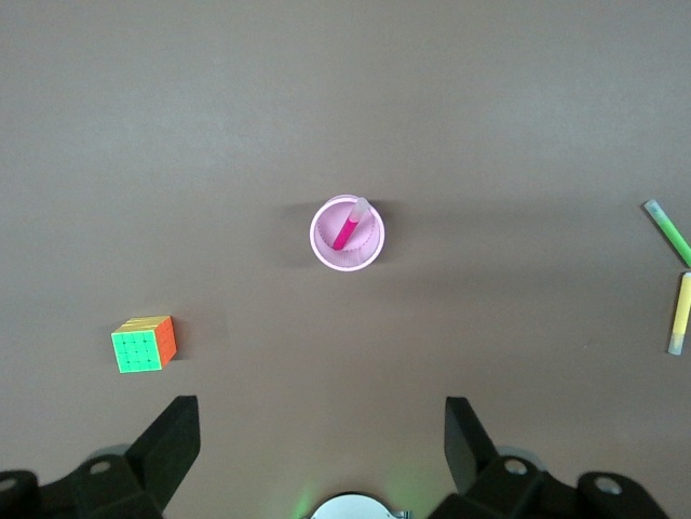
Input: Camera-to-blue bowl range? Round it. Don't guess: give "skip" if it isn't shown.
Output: skip
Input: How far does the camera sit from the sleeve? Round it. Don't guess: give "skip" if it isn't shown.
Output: skip
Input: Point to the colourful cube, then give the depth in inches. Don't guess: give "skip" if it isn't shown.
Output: 144,343, 22 inches
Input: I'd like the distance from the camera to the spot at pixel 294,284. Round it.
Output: 24 inches
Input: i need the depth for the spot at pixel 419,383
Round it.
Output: 26 inches
